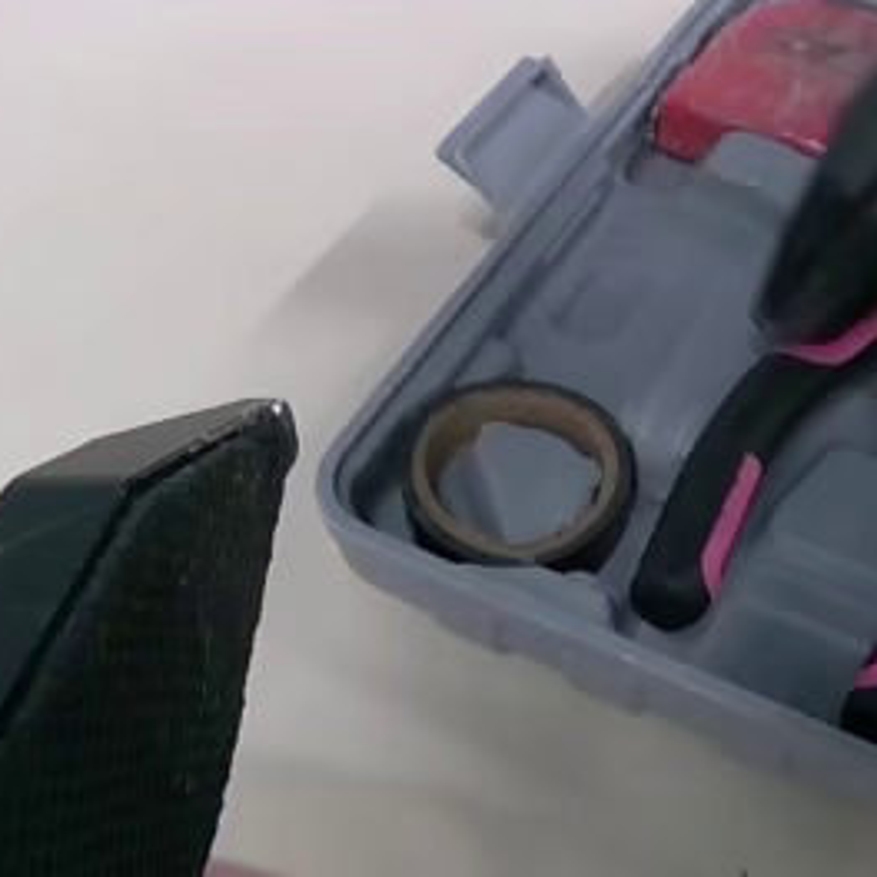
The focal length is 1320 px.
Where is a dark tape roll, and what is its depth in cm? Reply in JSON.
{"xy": [516, 403], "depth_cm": 25.1}
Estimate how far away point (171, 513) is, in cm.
7.7
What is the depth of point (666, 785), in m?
0.212
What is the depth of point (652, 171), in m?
0.303
